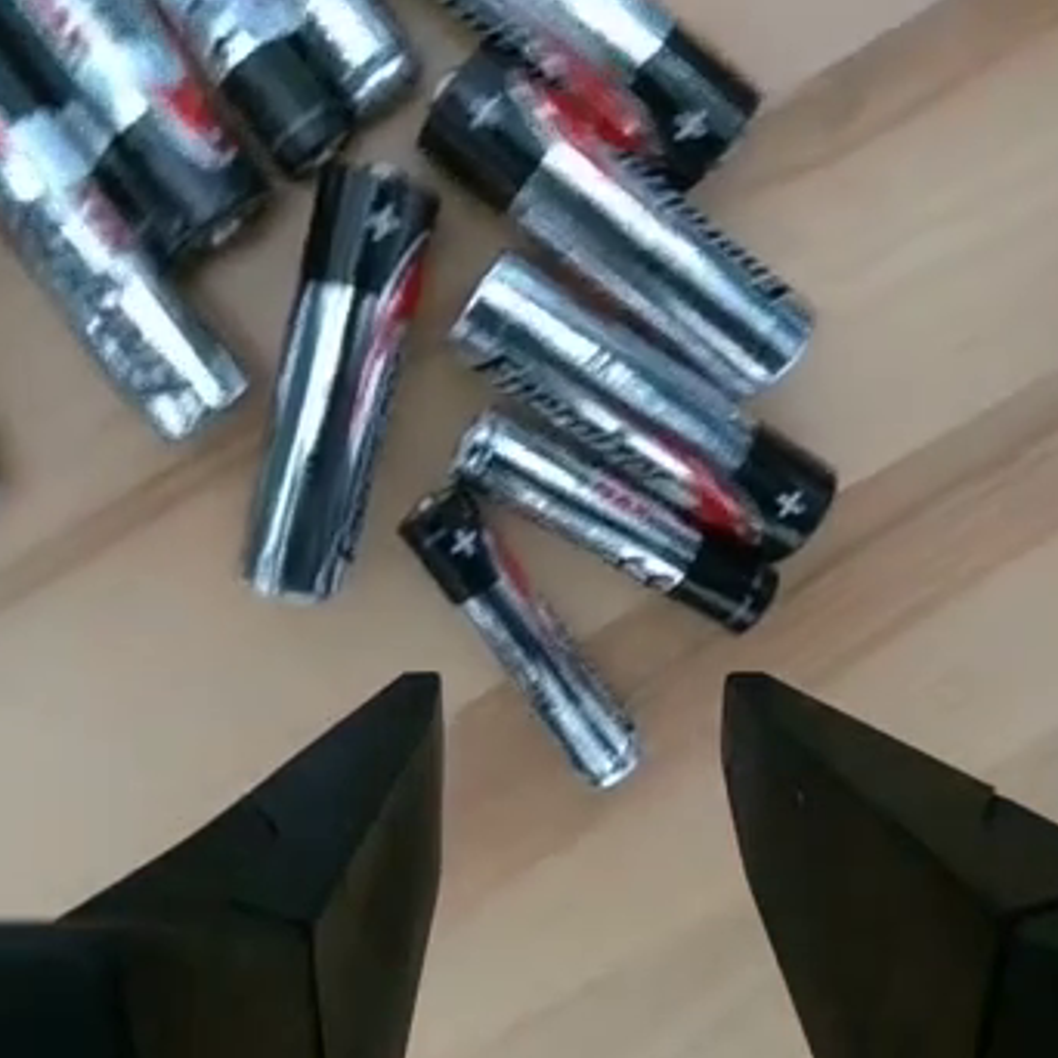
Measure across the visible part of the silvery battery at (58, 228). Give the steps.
Actual size ≈ 1.2 cm
Opposite edges: (23, 255), (105, 193)
Size in pixels = √((105 - 23)² + (255 - 193)²) = 103 px
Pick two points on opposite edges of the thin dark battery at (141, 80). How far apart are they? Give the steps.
Actual size ≈ 1.4 cm
Opposite edges: (80, 125), (185, 49)
Size in pixels = √((185 - 80)² + (125 - 49)²) = 130 px
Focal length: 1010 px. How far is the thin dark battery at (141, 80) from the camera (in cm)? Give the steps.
Depth = focal length × actual size / size in pixels = 1010 × 1.4 / 130 = 10.9 cm
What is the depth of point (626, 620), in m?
0.134
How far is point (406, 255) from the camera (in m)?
0.113
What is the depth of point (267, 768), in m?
0.138
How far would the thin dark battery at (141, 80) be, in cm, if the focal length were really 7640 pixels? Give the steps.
Depth = focal length × actual size / size in pixels = 7640 × 1.4 / 130 = 82.3 cm
